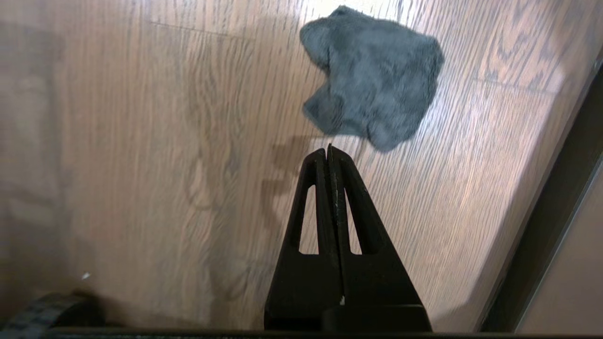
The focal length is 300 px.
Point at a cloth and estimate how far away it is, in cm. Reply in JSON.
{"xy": [372, 76], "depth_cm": 29.0}
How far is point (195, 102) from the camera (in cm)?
36.6
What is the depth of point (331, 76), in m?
0.300
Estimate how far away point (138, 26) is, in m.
0.346
